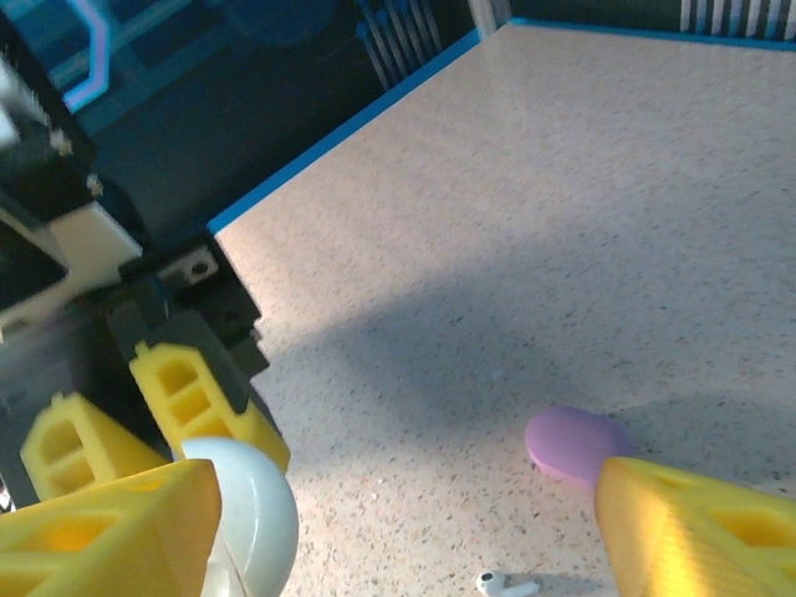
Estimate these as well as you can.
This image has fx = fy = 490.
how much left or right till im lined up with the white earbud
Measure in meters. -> right: 0.048 m
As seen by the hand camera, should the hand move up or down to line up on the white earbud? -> down
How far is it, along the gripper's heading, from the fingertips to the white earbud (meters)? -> around 0.098 m
